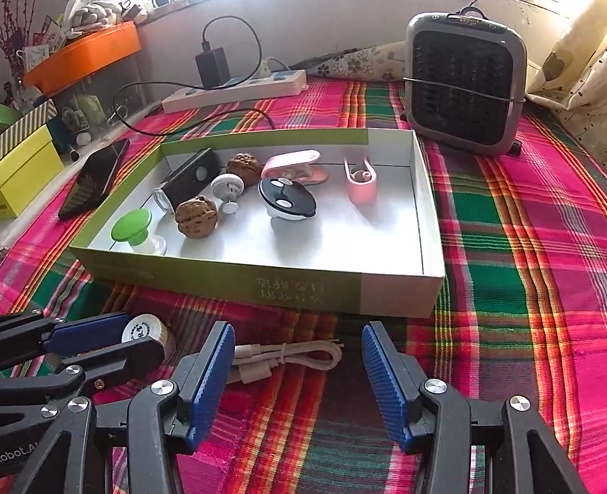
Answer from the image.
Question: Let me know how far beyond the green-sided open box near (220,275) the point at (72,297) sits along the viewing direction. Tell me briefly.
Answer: Close to 3.8 centimeters.

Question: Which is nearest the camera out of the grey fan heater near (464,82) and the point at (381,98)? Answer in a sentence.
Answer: The grey fan heater near (464,82) is nearer.

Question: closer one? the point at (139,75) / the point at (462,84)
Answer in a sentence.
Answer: The closer one is the point at (462,84).

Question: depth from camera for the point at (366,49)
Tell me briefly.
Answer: Maybe 41.3 centimeters.

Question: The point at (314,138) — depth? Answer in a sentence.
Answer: That's 23.7 centimeters.

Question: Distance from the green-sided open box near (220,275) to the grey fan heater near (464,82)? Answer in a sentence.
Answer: It comes to 25.2 centimeters.

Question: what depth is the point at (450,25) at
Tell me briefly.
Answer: Around 18.3 centimeters.

